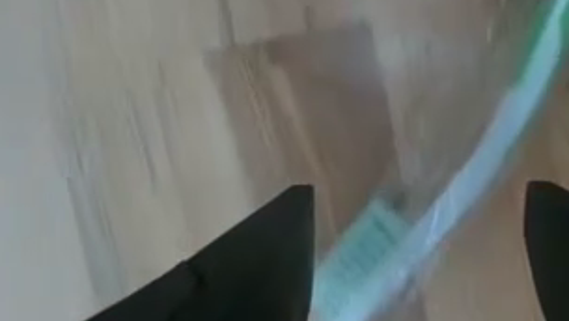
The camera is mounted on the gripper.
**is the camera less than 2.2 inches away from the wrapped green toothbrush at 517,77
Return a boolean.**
False

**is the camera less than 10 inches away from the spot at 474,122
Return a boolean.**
True

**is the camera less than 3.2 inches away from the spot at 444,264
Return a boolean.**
False

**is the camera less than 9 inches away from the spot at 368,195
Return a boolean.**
True

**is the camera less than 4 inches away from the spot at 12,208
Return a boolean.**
False

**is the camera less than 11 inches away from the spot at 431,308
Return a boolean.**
True

